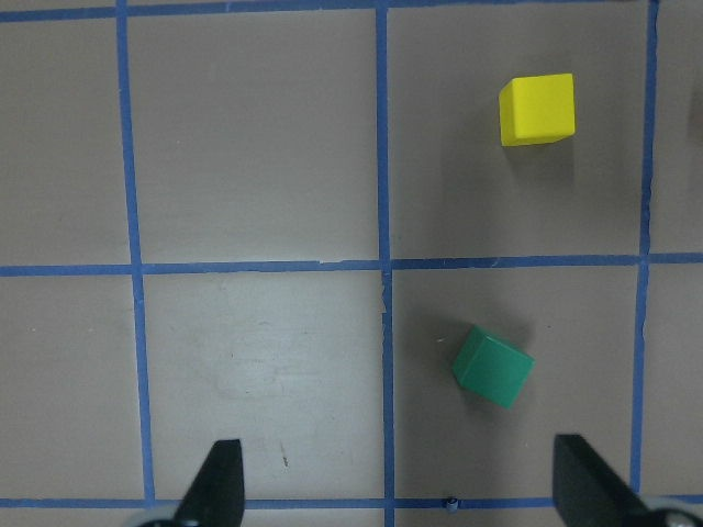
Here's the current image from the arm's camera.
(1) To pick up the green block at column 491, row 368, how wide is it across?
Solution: 0.059m
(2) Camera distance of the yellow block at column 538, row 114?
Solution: 0.415m
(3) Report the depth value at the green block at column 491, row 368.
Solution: 0.433m
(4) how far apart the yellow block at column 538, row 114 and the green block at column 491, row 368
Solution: 0.214m
